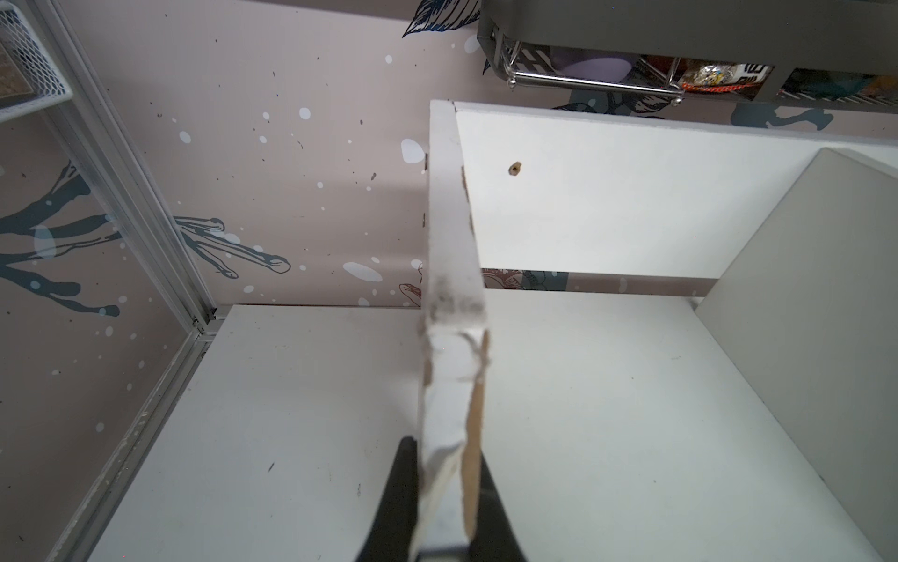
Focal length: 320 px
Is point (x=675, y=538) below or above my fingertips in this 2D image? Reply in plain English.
In the 2D image, point (x=675, y=538) is below the fingertips.
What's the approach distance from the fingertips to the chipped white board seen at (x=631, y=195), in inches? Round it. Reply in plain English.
The fingertips would draw level with the chipped white board seen at (x=631, y=195) after a forward move of 4 inches.
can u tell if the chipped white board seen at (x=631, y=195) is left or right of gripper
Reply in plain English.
Aligning the TCP with the chipped white board seen at (x=631, y=195) requires a shift to the right.
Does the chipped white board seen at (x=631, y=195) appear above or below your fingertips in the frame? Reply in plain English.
The chipped white board seen at (x=631, y=195) appears above the fingertips in the frame.
